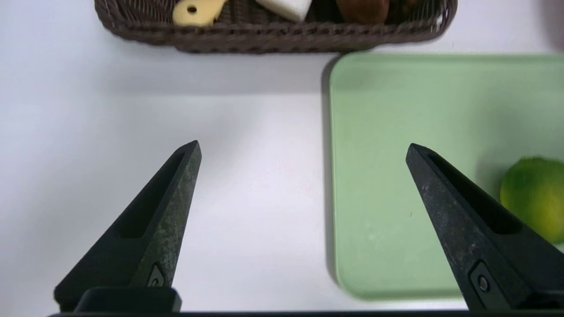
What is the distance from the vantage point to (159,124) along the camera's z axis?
12.54 inches

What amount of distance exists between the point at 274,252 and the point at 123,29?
0.247m

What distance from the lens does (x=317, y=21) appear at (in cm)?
32.0

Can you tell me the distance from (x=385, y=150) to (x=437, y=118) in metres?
0.074

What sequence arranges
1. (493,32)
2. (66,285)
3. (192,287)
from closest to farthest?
(66,285)
(192,287)
(493,32)

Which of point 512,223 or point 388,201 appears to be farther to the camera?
point 388,201

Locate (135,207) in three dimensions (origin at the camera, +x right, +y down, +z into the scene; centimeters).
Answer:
(-4.3, 1.4, 8.4)

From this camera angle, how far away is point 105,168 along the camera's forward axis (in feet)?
1.018

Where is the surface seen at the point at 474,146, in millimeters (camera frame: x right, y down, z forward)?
(221, -15, 323)

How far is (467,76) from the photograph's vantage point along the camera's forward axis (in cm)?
33.4

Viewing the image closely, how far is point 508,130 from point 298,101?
0.246m

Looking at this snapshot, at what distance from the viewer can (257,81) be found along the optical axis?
12.93 inches

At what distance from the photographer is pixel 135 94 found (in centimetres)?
32.2

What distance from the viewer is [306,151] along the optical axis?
319mm

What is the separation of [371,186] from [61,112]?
1.172 ft

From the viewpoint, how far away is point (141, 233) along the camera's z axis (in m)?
0.076

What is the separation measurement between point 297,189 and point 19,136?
12.35 inches

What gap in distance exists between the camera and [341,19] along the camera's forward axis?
321mm

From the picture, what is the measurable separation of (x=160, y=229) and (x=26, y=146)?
0.341 m

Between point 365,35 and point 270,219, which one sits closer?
point 365,35

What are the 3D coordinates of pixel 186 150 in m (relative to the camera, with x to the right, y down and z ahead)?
(-0.037, -0.004, 0.112)

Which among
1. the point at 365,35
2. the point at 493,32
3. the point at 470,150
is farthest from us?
the point at 493,32

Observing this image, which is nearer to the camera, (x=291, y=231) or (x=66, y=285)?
(x=66, y=285)
